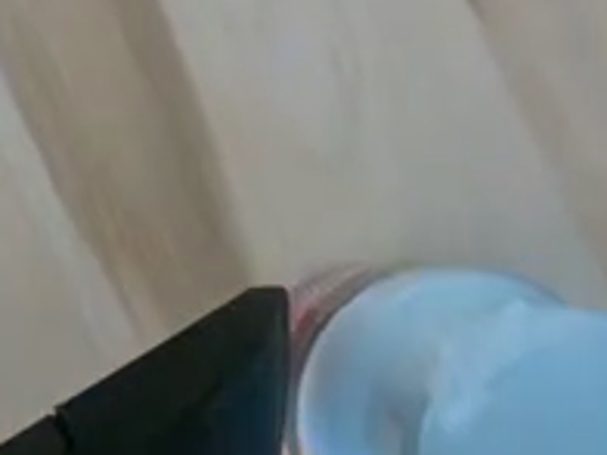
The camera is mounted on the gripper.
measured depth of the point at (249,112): 18.1 cm
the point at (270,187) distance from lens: 18.1 cm
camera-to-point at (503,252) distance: 18.7 cm
